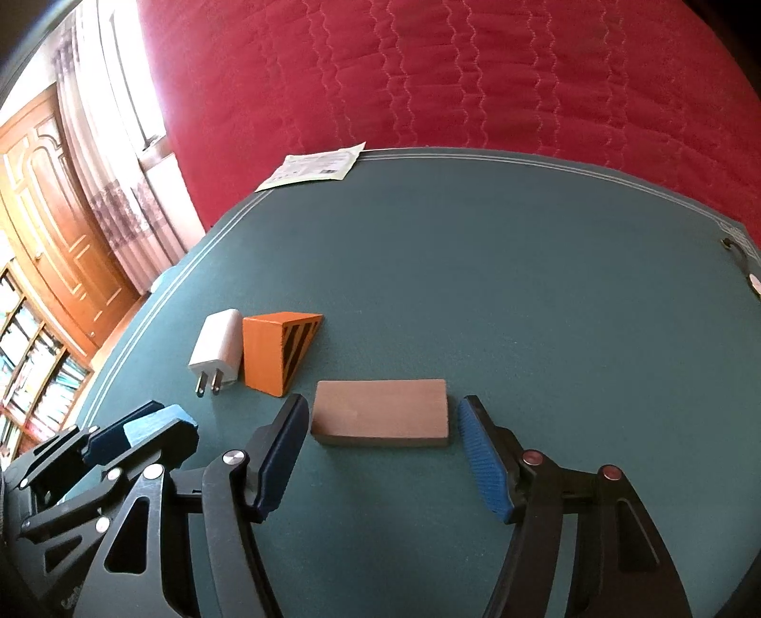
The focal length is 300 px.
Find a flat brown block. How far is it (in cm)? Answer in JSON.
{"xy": [380, 419], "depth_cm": 11.8}
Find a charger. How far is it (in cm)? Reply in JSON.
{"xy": [217, 350], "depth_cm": 14.9}
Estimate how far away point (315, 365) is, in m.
0.158
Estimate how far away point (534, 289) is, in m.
0.162
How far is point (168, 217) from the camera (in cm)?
135.5
